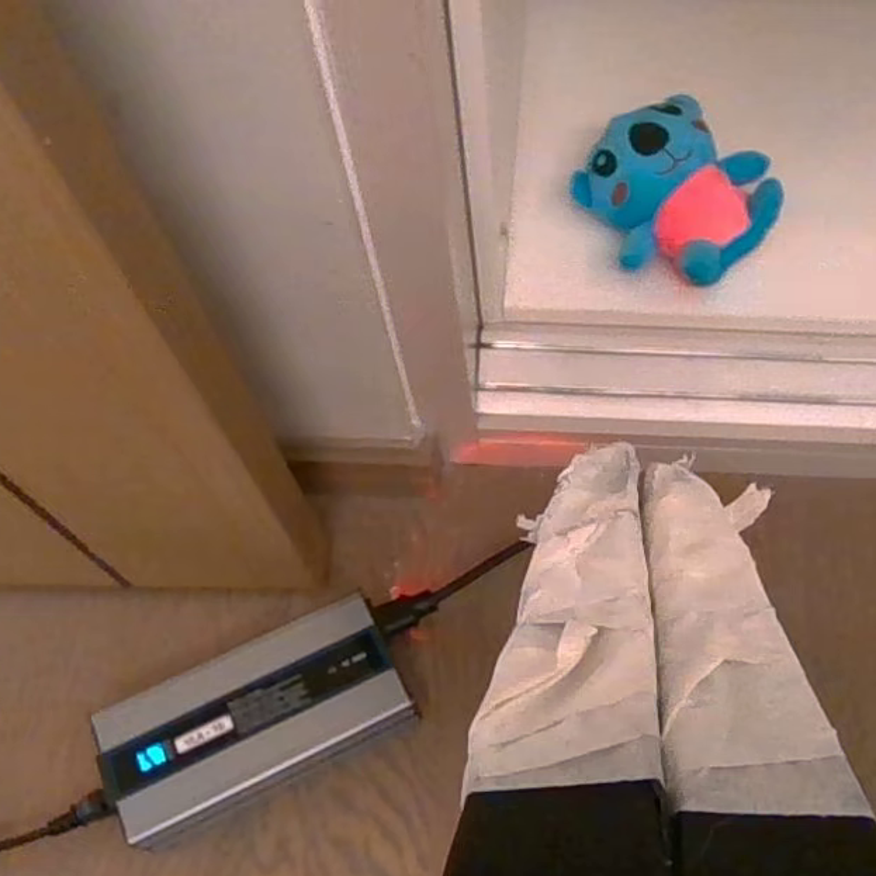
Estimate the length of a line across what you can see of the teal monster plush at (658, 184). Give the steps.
Real span ≈ 16.2 cm
Opposite edges: (601, 138), (746, 254)
Span in pixels = √((746 - 601)² + (254 - 138)²) = 186 px
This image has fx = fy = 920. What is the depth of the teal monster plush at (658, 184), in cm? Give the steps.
Distance from the camera = focal length · real span / span in pixels = 920 · 16.2 / 186 = 80.1 cm
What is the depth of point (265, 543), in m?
0.667
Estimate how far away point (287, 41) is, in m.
0.433
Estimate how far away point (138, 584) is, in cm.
74.1
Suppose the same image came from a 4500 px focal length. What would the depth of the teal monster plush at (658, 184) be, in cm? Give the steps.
Distance from the camera = focal length · real span / span in pixels = 4500 · 16.2 / 186 = 391.9 cm
